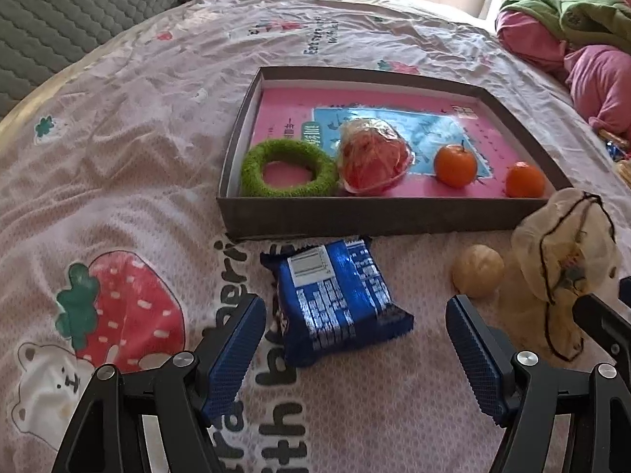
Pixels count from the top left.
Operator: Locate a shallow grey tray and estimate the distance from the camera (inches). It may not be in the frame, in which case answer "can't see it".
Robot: (248, 111), 10 in
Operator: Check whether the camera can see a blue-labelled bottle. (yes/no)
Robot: No.
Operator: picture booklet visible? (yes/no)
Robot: No.
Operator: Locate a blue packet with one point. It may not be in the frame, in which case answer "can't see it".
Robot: (337, 299)
